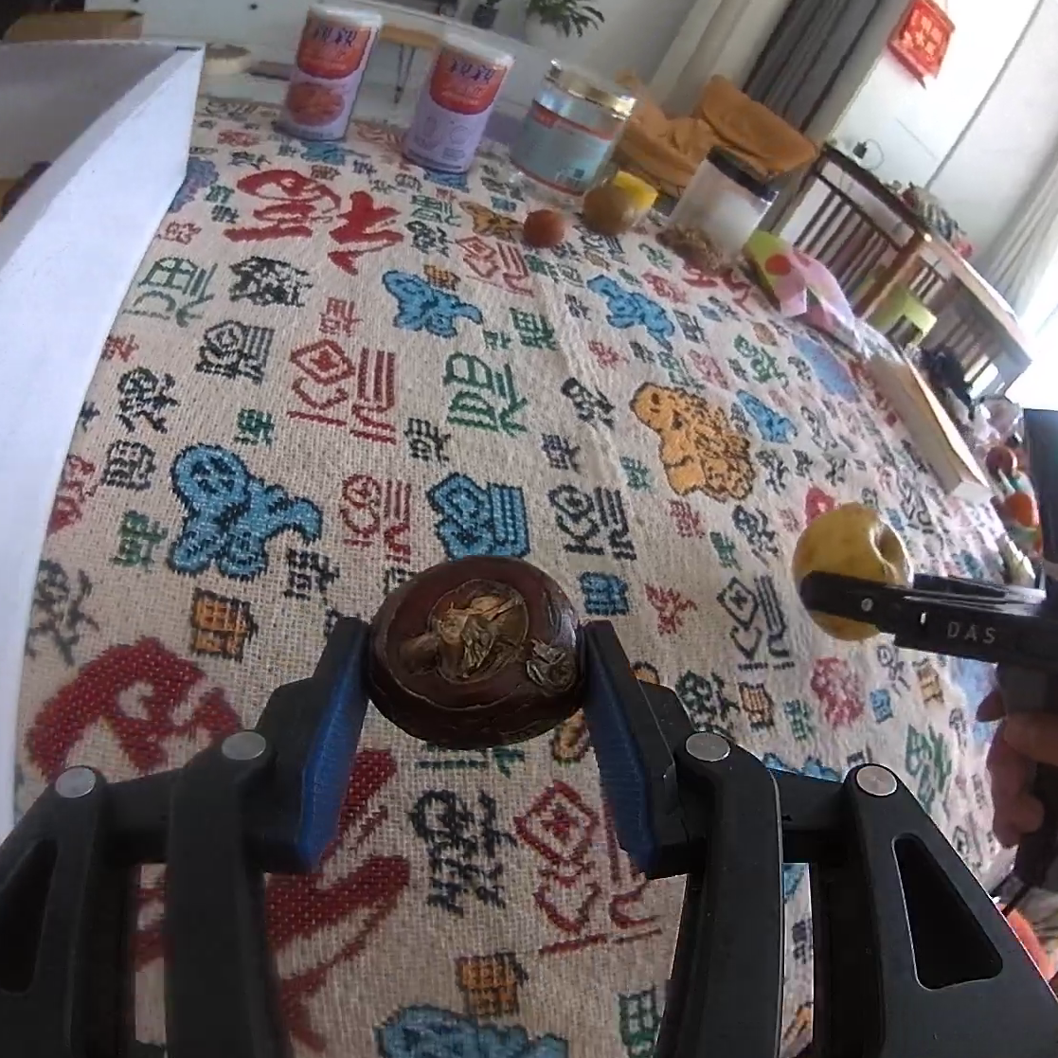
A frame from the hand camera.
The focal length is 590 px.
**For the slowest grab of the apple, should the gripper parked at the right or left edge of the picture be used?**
left

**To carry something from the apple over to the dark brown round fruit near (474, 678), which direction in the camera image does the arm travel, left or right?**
left

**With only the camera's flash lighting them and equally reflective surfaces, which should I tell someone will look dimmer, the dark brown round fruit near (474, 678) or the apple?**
the apple

